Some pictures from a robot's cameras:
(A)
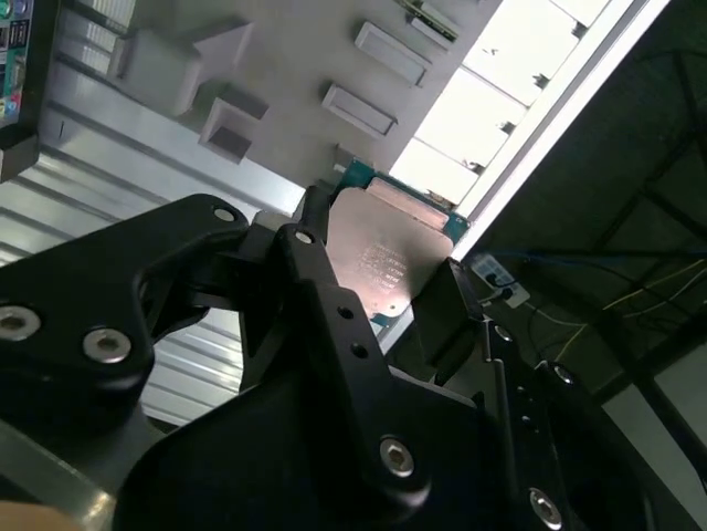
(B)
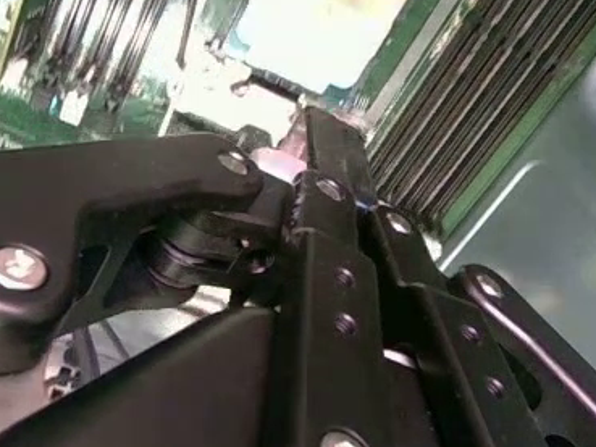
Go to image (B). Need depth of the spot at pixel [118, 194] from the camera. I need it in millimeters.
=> 90 mm
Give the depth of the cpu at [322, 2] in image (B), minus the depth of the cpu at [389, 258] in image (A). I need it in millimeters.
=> 49 mm
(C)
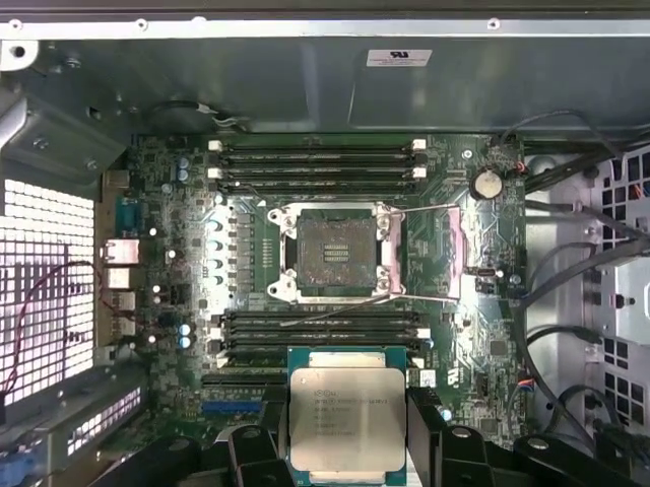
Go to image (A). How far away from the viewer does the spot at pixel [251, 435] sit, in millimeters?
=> 63 mm
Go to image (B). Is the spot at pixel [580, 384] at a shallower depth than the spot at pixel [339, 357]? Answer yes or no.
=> no
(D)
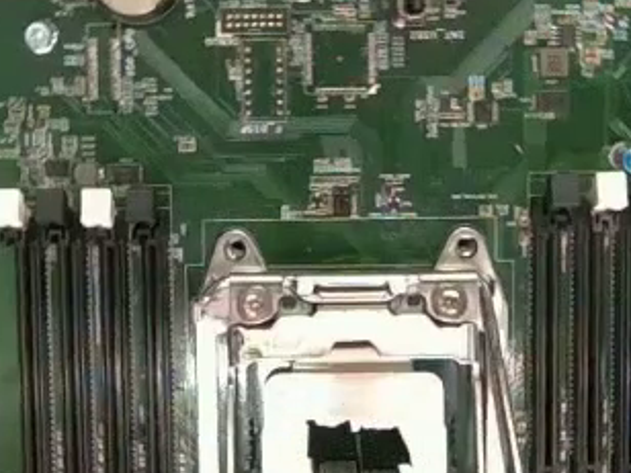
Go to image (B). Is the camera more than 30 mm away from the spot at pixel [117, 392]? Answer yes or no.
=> yes
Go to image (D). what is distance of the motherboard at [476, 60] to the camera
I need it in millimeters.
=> 196 mm
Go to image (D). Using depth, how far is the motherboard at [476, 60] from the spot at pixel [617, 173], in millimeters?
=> 43 mm
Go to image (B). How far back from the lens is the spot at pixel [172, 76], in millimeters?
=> 216 mm
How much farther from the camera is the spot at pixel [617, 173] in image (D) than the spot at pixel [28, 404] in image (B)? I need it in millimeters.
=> 112 mm
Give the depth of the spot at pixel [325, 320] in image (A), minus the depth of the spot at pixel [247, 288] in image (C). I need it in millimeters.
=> -224 mm
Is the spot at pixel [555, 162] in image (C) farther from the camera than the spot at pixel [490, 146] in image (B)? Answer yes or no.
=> yes
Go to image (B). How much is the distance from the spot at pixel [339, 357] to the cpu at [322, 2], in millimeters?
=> 145 mm
